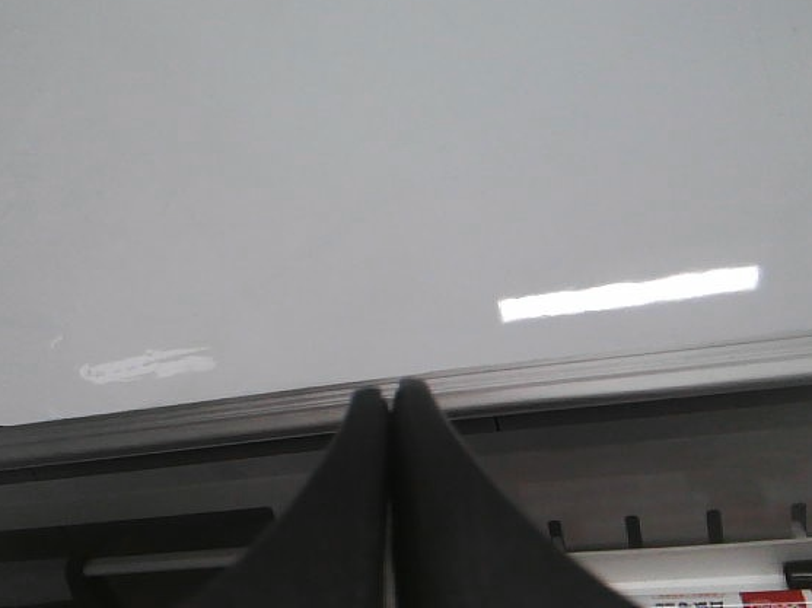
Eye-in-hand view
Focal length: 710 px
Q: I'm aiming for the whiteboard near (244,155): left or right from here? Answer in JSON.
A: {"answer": "left"}
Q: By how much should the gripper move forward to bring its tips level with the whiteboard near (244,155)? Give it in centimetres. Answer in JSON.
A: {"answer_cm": 25.4}
